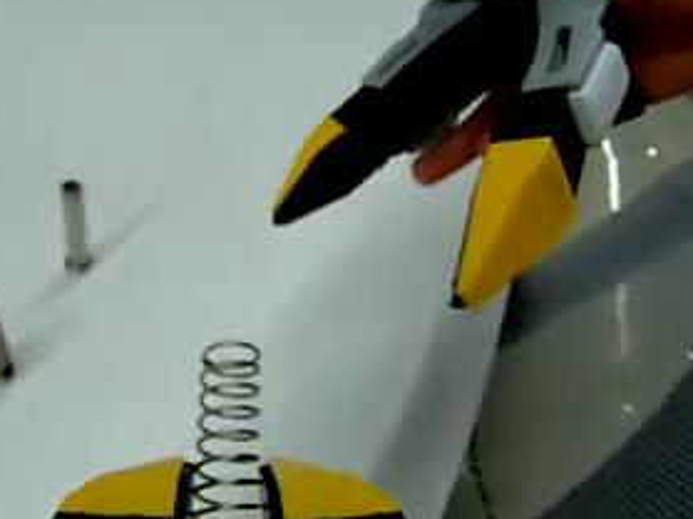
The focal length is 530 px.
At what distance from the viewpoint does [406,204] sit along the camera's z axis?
0.395 m

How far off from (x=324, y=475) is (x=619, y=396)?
0.226m

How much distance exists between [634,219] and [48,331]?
0.355m

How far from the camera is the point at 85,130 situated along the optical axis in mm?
348

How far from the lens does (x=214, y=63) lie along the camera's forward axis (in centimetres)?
47.0

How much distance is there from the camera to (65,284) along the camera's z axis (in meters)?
0.257

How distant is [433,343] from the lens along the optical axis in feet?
1.020

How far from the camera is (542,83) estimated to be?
5.93 inches

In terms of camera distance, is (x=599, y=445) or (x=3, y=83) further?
(x=3, y=83)

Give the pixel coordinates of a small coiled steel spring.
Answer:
(227,413)

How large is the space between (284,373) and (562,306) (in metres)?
0.195

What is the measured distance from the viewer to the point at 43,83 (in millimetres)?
376

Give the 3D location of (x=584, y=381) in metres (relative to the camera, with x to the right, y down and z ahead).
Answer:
(0.146, 0.073, 0.288)

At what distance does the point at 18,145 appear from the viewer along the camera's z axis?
0.316 metres

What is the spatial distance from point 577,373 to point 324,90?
0.340 meters

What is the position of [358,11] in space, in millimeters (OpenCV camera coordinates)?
(31, -347, 689)

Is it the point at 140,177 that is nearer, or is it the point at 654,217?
the point at 654,217
